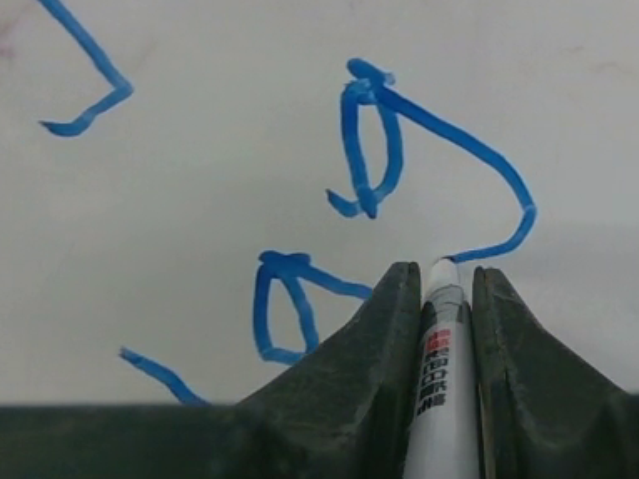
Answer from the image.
Q1. I want to know how far the spot at pixel (299, 381) is from the camera. Reply in plain English.
A1. Estimated at 3.5 in.

Q2. Checking: how far is the spot at pixel (401, 194) from my camera right now? Reply in plain English.
A2. 6.7 in or so.

Q3. 6 in — is the white marker seen at (439, 411) closer than that to the camera? Answer yes or no.
A3. Yes.

